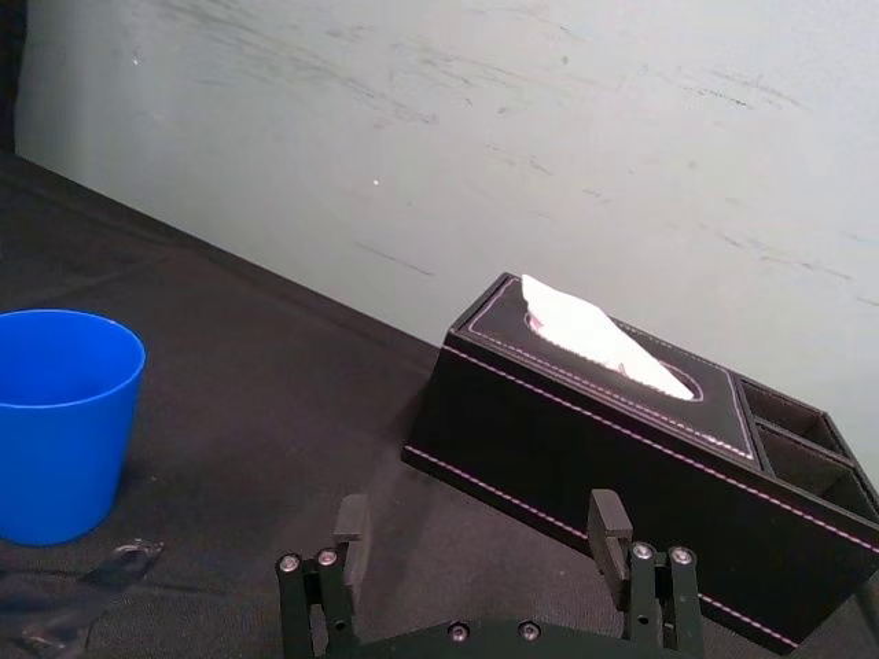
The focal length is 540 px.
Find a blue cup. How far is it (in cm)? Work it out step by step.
Pixel: (72, 364)
Opposite edges: (72, 312), (72, 538)
Size in pixels = 538 − 312 = 226 px
True size ≈ 9.5 cm
Depth = focal length × true size / size in pixels = 540 × 9.5 / 226 = 22.7 cm
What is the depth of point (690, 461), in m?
0.27
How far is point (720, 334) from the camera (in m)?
0.63
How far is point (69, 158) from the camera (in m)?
0.86
